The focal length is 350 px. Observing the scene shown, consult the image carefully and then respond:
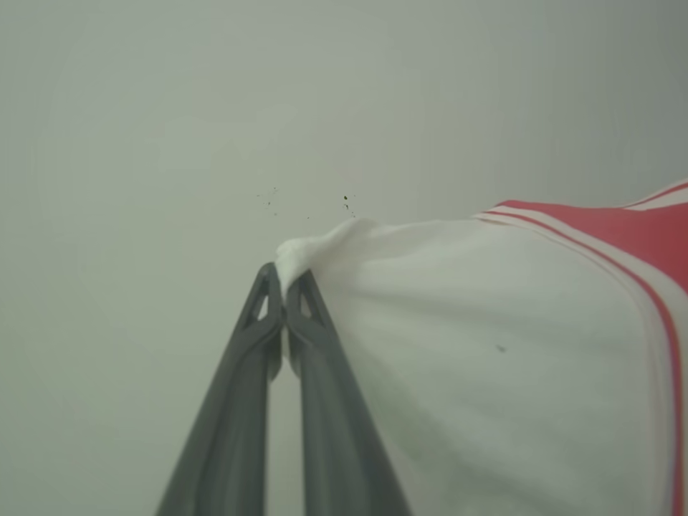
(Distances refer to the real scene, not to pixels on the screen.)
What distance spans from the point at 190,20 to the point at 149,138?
17.5 centimetres

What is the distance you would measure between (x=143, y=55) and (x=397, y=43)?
1.125 feet

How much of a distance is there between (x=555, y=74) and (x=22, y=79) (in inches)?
28.89

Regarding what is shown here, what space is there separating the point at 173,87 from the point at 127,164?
11.7 centimetres

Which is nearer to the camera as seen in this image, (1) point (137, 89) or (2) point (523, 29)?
(1) point (137, 89)

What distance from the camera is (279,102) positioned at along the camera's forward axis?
0.451 meters

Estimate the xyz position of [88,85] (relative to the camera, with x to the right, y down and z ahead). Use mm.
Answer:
(-329, -224, 406)

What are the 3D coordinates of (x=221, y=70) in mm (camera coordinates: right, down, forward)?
(-160, -247, 438)

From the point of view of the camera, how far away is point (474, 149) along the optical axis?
50.8cm

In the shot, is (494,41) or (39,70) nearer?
(39,70)

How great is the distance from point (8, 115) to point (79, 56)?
0.118 meters

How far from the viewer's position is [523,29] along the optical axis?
1.657ft

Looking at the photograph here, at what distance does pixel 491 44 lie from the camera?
0.501m

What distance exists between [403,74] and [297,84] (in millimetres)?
151

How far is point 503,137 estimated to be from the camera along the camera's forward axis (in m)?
0.516

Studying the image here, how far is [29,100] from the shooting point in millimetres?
392

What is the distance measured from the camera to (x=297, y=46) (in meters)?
0.461

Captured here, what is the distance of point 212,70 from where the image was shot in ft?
1.432

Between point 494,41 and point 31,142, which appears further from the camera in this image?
point 494,41

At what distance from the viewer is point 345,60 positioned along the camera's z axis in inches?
18.55

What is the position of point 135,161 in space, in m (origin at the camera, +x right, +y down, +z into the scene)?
(-0.260, -0.121, 0.410)
